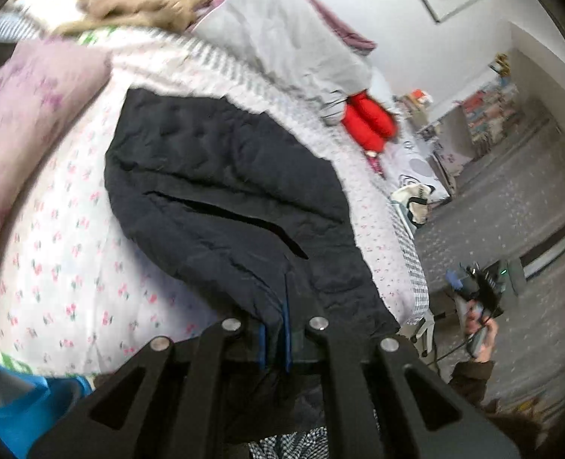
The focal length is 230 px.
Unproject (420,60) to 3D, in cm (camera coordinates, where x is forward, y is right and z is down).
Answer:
(100.0, 91.5, -109.2)

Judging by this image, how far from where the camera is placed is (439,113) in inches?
52.57

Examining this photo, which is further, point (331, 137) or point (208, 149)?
point (331, 137)

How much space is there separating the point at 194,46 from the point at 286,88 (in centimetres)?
38.4

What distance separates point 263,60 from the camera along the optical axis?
63.8 cm

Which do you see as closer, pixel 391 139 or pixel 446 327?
pixel 391 139

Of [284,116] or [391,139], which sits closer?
[284,116]

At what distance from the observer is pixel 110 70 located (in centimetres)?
27.5

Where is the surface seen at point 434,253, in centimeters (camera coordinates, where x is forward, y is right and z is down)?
(208.2, 162.8, 26.4)

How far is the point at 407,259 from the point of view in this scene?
794 mm

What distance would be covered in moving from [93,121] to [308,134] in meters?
0.601

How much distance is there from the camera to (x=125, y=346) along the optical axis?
17.6cm

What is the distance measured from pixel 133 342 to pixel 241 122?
254 millimetres

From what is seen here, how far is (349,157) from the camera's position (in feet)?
2.825

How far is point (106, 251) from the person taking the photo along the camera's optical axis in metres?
0.205

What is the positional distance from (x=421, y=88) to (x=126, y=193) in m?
1.794

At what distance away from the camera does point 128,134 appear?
0.143 meters
